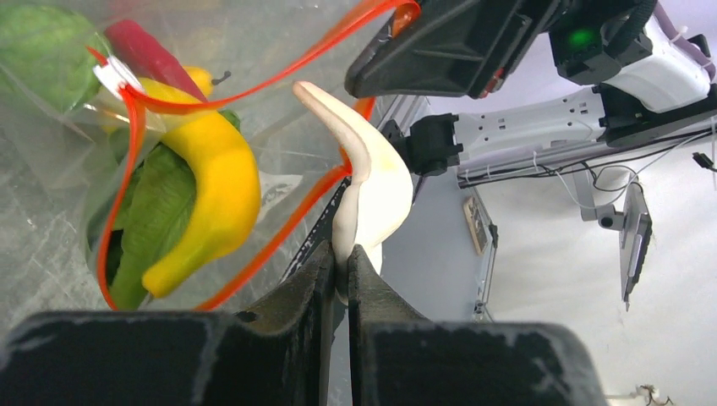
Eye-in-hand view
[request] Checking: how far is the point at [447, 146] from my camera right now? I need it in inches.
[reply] The point at [447, 146] sits about 21.6 in away.
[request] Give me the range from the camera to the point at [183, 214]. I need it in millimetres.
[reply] It's 187 mm away.
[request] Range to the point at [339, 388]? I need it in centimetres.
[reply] It's about 6.2 cm away.
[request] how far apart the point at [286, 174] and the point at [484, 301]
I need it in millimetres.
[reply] ~664 mm
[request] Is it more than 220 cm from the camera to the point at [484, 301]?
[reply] No.
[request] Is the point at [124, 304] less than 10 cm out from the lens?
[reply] No.
